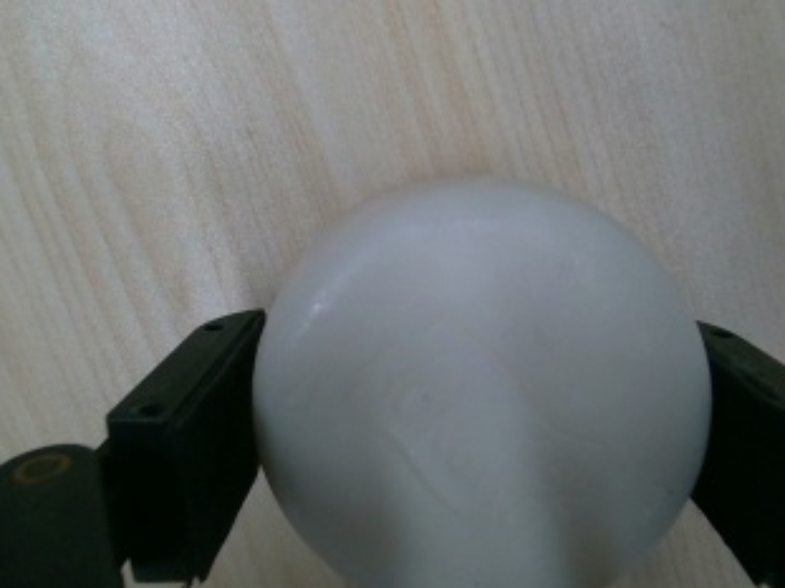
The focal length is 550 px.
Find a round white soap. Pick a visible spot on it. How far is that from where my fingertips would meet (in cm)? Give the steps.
Where the fingertips would meet: pixel (446, 334), depth ≈ 11.2 cm
Round white soap: pixel (483, 369), depth ≈ 6.4 cm
Ahead = object depth - fingertip depth = 6.4 - 11.2 = -4.8 cm
Right of the fingertips ≈ 0.0 cm
Down from the fingertips ≈ 0.1 cm
Total distance = √(ahead² + right² + down²) = √((-4.8)² + 0.0² + 0.1²) = 4.8 cm
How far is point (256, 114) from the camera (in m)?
0.10
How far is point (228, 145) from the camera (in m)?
0.10
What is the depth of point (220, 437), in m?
0.07
